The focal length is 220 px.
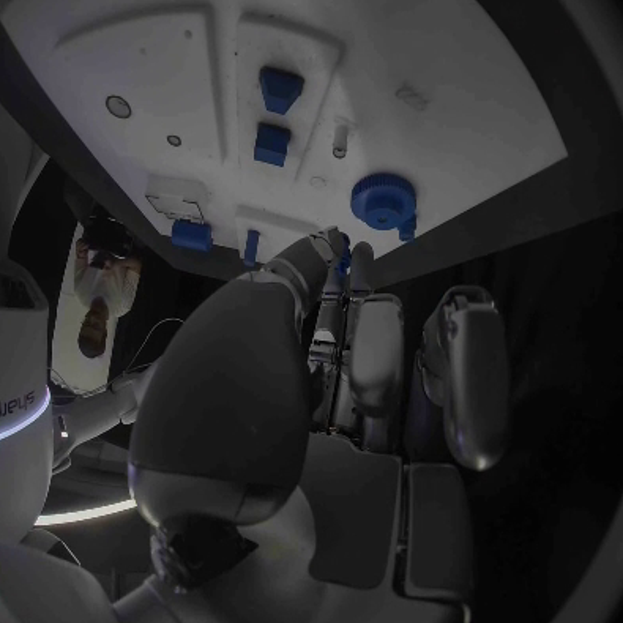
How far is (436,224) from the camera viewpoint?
0.201m

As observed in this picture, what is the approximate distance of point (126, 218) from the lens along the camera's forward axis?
29.3 cm

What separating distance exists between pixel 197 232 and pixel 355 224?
223 millimetres

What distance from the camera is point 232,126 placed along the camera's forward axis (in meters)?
0.131

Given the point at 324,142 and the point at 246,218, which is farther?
the point at 246,218

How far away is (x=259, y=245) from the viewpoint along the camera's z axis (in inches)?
12.25

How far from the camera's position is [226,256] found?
1.467 ft

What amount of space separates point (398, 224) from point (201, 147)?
0.602ft

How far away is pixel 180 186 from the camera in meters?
0.189

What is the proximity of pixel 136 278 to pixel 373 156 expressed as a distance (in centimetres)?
156.5

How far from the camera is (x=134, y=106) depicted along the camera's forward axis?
89mm

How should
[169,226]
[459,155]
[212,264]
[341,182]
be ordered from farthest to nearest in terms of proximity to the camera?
[212,264]
[169,226]
[341,182]
[459,155]

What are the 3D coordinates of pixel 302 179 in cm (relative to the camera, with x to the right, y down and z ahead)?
(-0.7, -9.9, 18.3)

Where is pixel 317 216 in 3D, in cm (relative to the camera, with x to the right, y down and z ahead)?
(0.8, -8.8, 23.9)

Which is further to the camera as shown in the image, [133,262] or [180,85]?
[133,262]

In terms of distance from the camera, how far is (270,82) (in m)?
0.086

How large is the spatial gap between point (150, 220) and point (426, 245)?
0.422m

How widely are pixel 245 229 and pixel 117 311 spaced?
140.1 centimetres

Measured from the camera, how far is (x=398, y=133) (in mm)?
121

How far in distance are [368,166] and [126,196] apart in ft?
1.091

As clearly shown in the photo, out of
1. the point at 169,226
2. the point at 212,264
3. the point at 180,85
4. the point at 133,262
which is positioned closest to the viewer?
the point at 180,85

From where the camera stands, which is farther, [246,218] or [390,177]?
[246,218]

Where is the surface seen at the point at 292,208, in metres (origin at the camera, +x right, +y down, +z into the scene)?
(-0.020, -0.094, 0.232)
